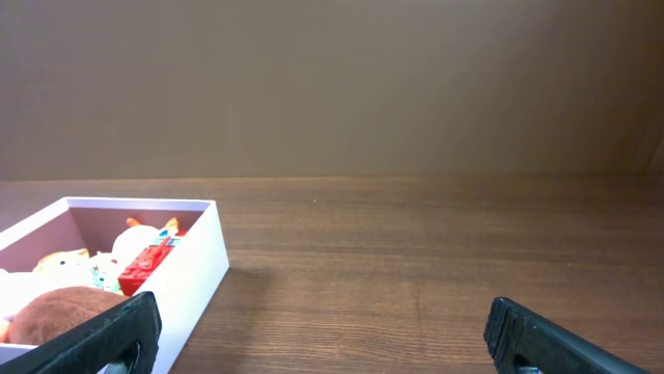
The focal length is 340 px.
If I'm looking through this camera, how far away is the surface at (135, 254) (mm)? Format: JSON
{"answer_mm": 348}
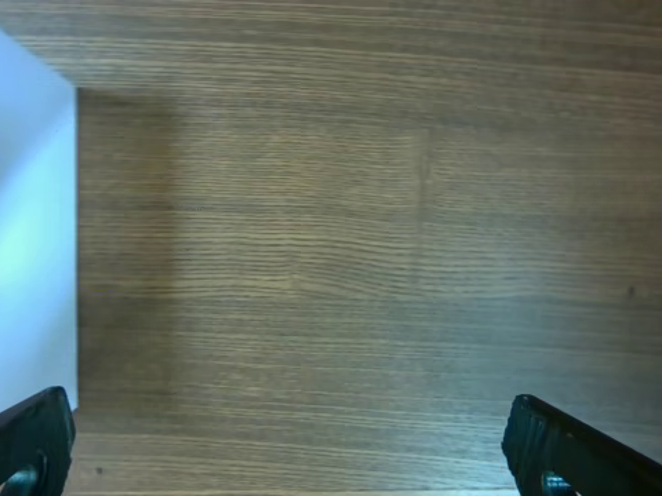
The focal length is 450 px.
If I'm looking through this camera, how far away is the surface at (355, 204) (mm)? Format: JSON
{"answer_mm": 269}
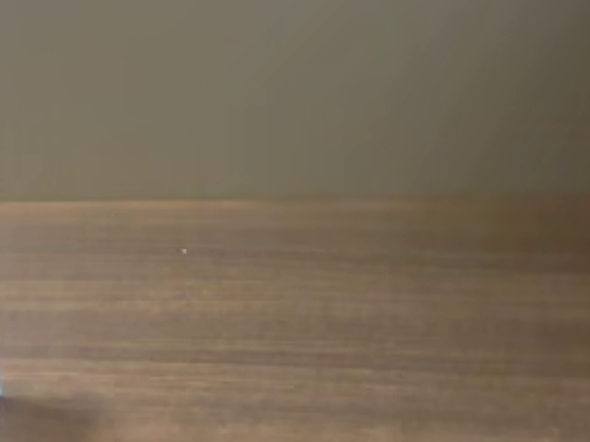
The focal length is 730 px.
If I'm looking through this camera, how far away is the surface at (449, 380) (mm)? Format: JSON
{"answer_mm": 417}
